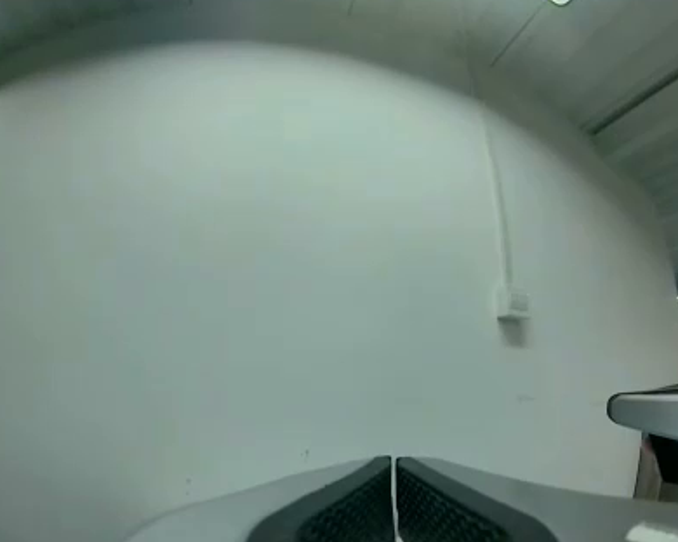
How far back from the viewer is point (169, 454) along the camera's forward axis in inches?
16.10

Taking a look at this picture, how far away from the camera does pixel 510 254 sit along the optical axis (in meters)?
0.692

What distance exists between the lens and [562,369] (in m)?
0.596

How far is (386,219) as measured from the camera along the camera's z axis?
0.653 m

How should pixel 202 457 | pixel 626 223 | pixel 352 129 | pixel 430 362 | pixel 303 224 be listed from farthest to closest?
1. pixel 626 223
2. pixel 352 129
3. pixel 303 224
4. pixel 430 362
5. pixel 202 457

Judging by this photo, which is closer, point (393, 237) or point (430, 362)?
point (430, 362)

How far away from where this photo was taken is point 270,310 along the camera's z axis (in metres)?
0.538

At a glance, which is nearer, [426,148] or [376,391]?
[376,391]

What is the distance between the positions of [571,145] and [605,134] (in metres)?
0.558

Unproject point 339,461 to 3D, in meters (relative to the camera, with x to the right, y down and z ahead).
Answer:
(-0.014, 0.382, 0.445)

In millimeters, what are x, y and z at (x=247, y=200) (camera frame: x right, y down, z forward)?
(-208, -162, 612)

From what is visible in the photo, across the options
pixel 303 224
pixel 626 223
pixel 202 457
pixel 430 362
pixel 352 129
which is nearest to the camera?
pixel 202 457

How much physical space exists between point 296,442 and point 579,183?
1.536 meters

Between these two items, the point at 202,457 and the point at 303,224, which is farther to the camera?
the point at 303,224

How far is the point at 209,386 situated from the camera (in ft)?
1.539

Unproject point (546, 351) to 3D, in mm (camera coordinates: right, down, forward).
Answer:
(625, 222, 607)

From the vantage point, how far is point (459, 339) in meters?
0.576

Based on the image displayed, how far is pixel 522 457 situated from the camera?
0.481 m

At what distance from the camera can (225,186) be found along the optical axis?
61.5 cm

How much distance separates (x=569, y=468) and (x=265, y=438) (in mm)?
943

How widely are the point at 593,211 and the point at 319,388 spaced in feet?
4.621

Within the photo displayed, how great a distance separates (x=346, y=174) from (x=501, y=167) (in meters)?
0.571

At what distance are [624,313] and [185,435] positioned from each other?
1.637 m
